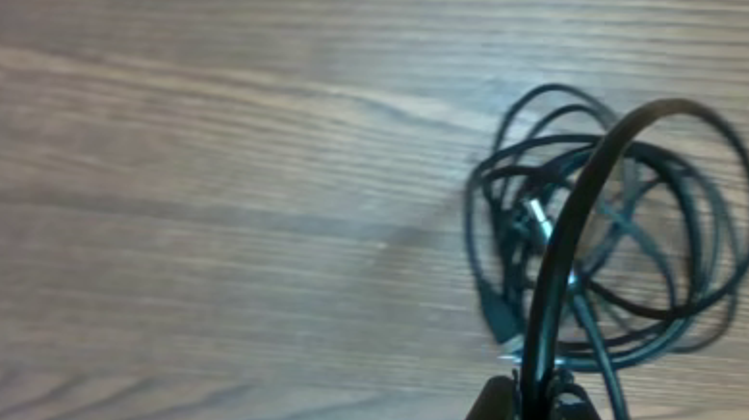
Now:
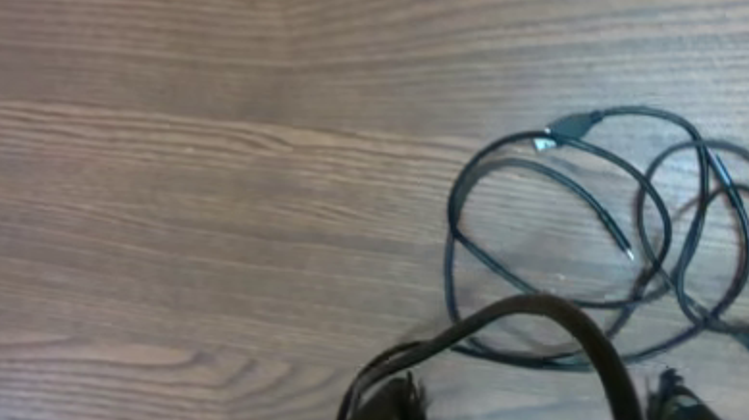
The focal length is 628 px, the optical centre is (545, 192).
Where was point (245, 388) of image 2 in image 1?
out of view
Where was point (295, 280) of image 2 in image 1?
[10, 255]
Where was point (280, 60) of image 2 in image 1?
out of view
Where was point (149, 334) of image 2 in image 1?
out of view
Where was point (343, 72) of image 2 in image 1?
out of view
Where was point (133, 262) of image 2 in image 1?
out of view
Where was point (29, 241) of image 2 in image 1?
out of view
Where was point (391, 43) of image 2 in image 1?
out of view
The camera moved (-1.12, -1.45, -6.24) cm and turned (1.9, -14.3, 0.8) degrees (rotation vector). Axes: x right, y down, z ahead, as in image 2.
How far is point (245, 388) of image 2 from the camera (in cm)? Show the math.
Match in image 1: out of view, so can't triangulate
Estimated depth ≈ 42.6 cm
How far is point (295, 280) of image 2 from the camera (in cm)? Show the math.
Match in image 1: (10, 255)
Lens distortion: too large to triangulate
Estimated depth ≈ 42.8 cm
